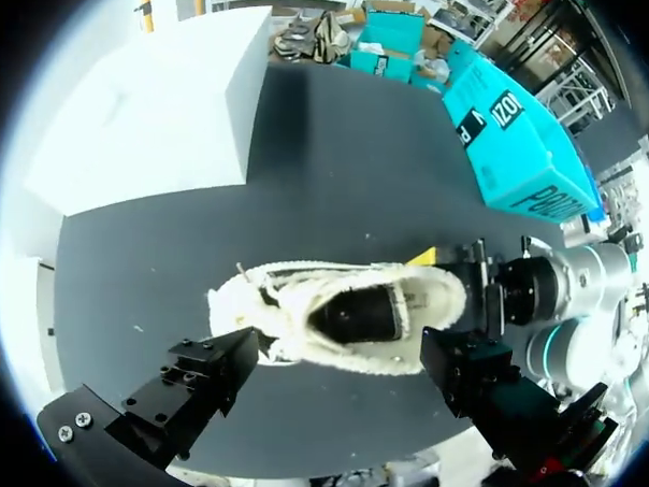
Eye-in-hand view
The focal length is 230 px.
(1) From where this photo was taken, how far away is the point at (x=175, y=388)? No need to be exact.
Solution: 5cm
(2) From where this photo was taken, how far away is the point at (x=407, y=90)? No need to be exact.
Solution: 39cm
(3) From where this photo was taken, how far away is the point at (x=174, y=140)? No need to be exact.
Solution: 15cm
